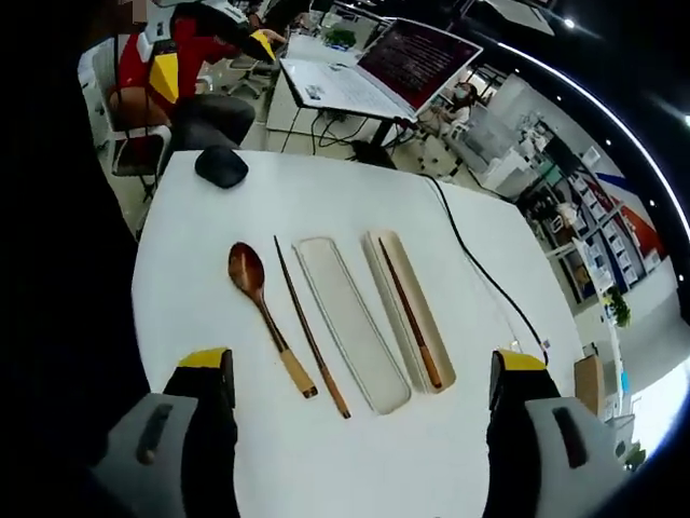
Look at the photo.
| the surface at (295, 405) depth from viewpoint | 18.4 centimetres |
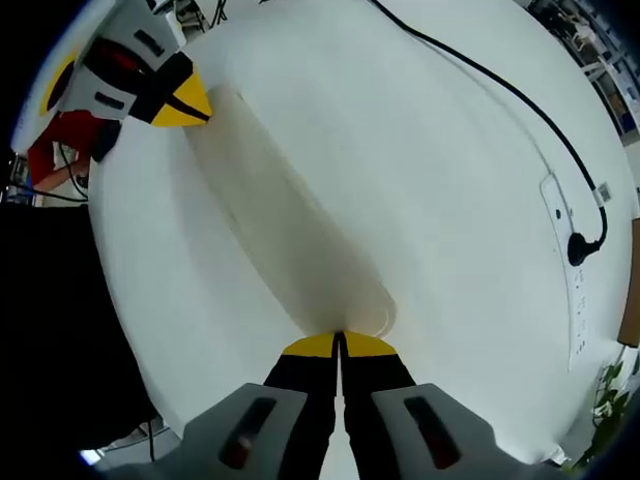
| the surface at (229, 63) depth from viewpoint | 17.5 centimetres |
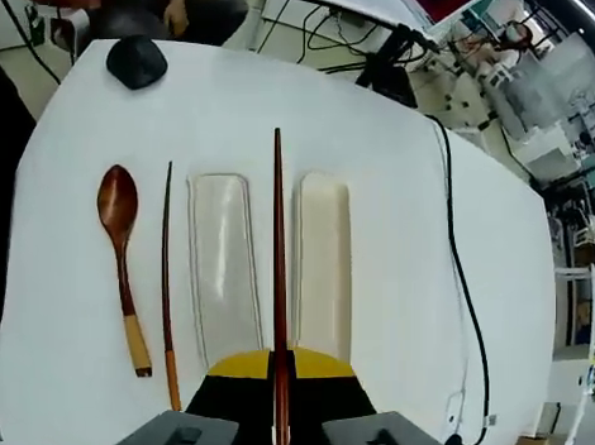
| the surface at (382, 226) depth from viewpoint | 29.8 centimetres |
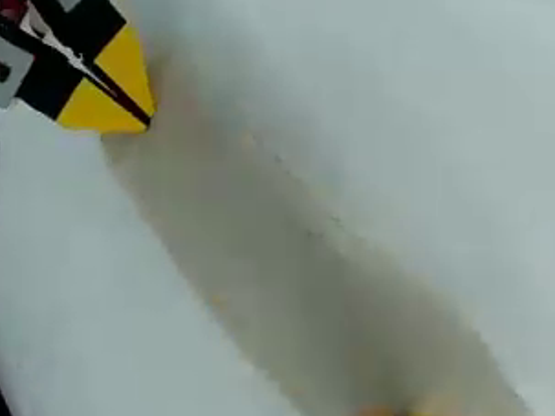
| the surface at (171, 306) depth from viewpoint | 18.1 centimetres |
